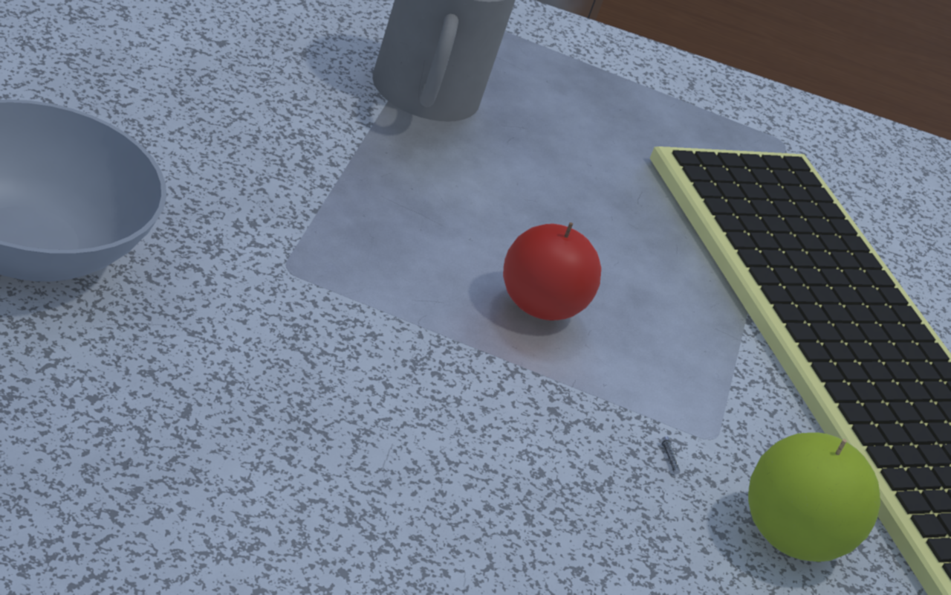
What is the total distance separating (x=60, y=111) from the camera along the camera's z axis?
1.107 metres

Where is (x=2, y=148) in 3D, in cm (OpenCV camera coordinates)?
(-27.9, -8.8, 110.2)

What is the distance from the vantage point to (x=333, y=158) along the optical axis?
1241mm

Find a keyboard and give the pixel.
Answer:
[833, 329]

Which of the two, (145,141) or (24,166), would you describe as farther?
(145,141)

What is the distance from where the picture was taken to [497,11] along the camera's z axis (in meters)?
1.271

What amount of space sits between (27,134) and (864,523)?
535 millimetres

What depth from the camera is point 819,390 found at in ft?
3.830

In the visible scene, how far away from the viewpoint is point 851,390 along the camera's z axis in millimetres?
1171

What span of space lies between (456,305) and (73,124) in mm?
255

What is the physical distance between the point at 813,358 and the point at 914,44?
2387 millimetres

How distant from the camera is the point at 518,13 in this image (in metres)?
1.475

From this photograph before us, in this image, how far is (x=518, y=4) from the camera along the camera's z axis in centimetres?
148.6

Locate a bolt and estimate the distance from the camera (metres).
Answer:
[670,454], 1.092 metres

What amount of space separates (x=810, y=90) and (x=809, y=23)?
0.253m

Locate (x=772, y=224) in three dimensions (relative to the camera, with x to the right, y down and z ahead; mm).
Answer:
(207, -51, 1301)

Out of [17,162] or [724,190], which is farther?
[724,190]

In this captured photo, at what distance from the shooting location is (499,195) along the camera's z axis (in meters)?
1.262
